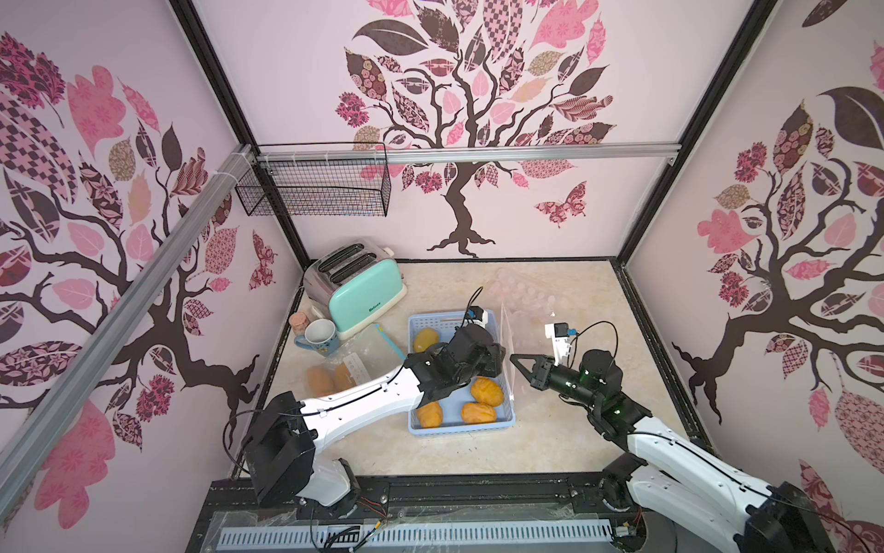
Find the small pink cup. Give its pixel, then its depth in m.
(299, 321), 0.932 m
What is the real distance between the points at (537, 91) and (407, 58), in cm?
32.6
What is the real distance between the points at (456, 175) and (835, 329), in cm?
90.3
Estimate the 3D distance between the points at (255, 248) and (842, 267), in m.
1.30
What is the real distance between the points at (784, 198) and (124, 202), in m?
1.24
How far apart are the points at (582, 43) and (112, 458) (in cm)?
122.2
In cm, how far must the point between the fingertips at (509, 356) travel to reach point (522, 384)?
6.6
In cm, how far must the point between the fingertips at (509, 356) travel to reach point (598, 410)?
21.6
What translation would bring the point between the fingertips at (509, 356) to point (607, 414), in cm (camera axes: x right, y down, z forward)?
15.6, 8.0, -14.4
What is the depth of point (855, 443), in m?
0.57
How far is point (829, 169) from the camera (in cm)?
59.6
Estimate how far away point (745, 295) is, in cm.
76.8
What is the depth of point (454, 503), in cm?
75.2
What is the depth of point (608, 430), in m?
0.60
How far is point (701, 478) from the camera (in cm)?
48.0
